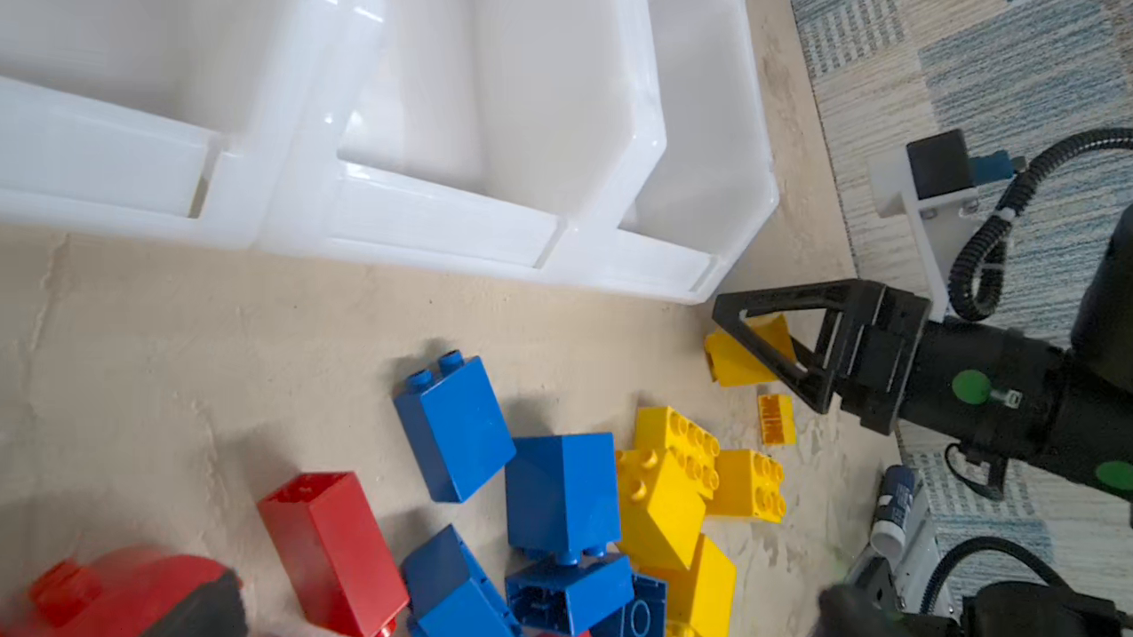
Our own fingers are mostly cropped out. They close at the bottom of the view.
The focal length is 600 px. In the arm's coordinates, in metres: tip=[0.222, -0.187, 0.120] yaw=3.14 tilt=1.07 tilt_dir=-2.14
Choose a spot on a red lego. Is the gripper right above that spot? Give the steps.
Red lego: at (319, 516)
Where the gripper would land: (242, 586)
Offset right in the image ≈ 0.004 m
Offset up in the image ≈ 0.017 m
Image right, in the arm's axes = (cos(yaw), sin(yaw)) = (cos(3.14), sin(3.14)) = (-1.000, 0.002)
Image up, in the arm's axes = (-sin(yaw), cos(yaw)) = (-0.002, -1.000)
Move = offset right * image right + offset up * image up = 0.004 * (-1.000, 0.002) + 0.017 * (-0.002, -1.000) = (-0.004, -0.017) m
Goal = tip + move = (0.222, -0.187) + (-0.004, -0.017) = (0.218, -0.204) m
Distance to move = sqrt((-0.004)^2 + (-0.017)^2) = 0.017 m
Lined up (within 0.02 m)? 0.017 < 0.02, so yes
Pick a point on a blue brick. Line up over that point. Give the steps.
Blue brick: at (449, 405)
Where the gripper would land: (242, 586)
Offset right in the image ≈ 0.055 m
Offset up in the image ≈ 0.051 m
Image right, in the arm's axes = (cos(yaw), sin(yaw)) = (cos(3.14), sin(3.14)) = (-1.000, 0.002)
Image up, in the arm's axes = (-sin(yaw), cos(yaw)) = (-0.002, -1.000)
Move = offset right * image right + offset up * image up = 0.055 * (-1.000, 0.002) + 0.051 * (-0.002, -1.000) = (-0.055, -0.051) m
Goal = tip + move = (0.222, -0.187) + (-0.055, -0.051) = (0.167, -0.238) m
Distance to move = sqrt((-0.055)^2 + (-0.051)^2) = 0.075 m
Lined up to begin with (within 0.02 m)? 0.075 >= 0.02, so no
